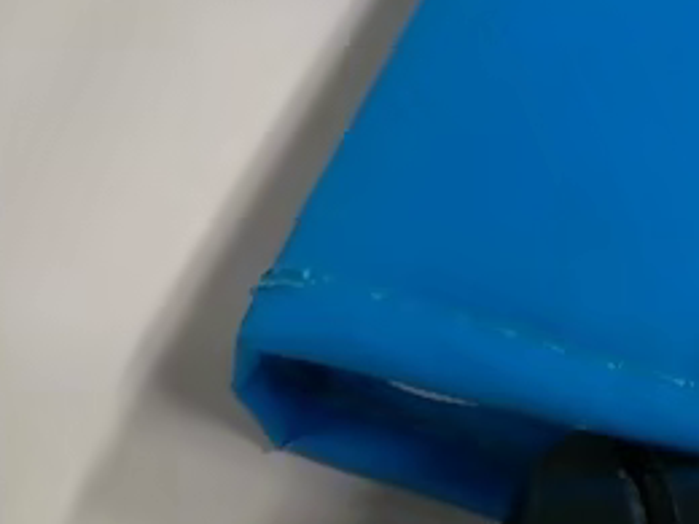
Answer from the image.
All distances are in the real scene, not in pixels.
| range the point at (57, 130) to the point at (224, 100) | 2.0cm |
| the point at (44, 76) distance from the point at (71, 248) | 2.8cm |
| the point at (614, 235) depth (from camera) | 9.4cm |
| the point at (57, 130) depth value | 13.6cm |
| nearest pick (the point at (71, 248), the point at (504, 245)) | the point at (504, 245) |
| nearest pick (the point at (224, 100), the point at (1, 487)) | the point at (1, 487) |
